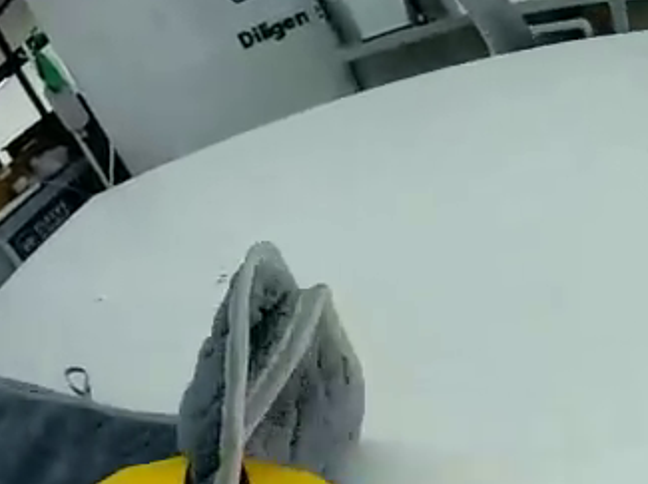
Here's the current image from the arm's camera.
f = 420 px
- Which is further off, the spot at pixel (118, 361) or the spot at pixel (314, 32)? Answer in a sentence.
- The spot at pixel (314, 32) is farther.
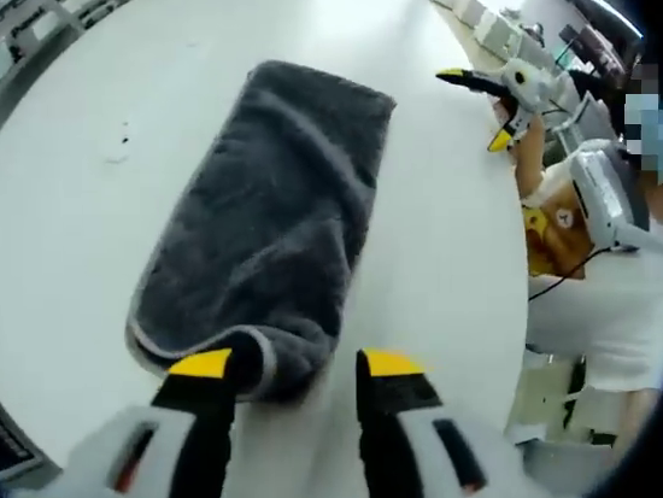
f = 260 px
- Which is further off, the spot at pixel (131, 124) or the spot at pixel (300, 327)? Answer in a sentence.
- The spot at pixel (131, 124) is farther.
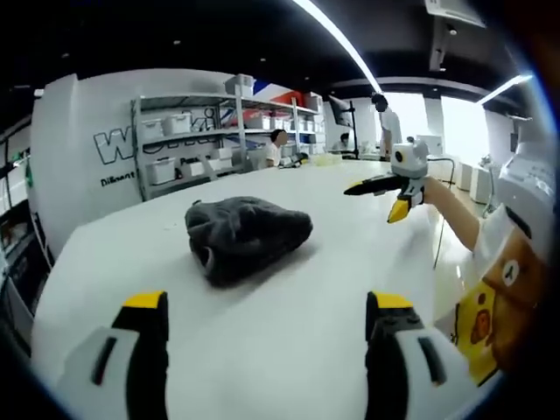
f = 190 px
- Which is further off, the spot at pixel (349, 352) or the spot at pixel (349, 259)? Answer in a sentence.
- The spot at pixel (349, 259) is farther.
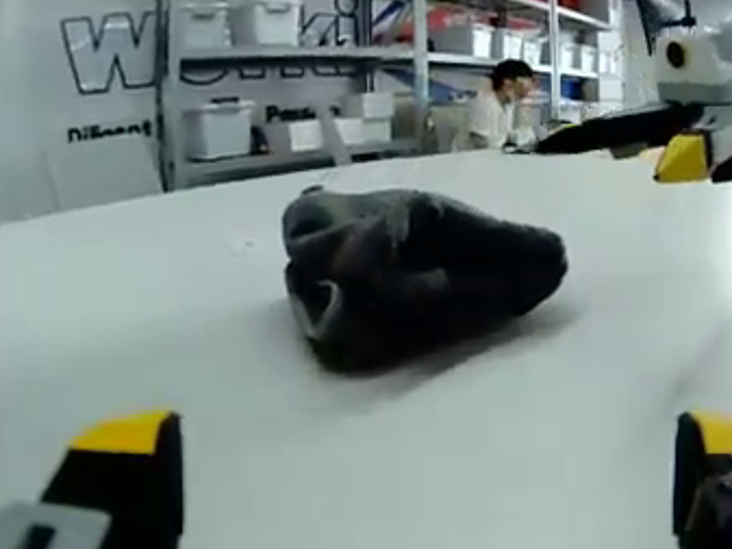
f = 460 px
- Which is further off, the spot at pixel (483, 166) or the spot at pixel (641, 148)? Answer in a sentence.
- The spot at pixel (483, 166) is farther.
